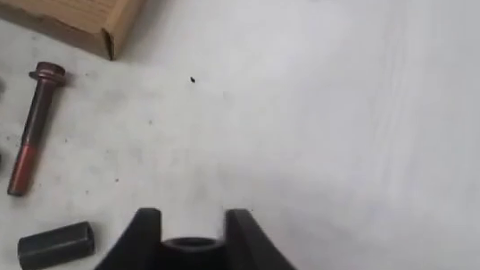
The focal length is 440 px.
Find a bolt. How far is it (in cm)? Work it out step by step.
Pixel: (48, 74)
Endpoints: (8, 192), (52, 63)
Span in the image = √((52 - 8)² + (192 - 63)²) = 136 px
True span ≈ 7.0 cm
Depth = focal length × true span / span in the image = 440 × 7.0 / 136 = 22.6 cm
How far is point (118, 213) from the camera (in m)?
0.23
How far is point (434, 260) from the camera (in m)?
0.23
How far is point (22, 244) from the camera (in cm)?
21.1
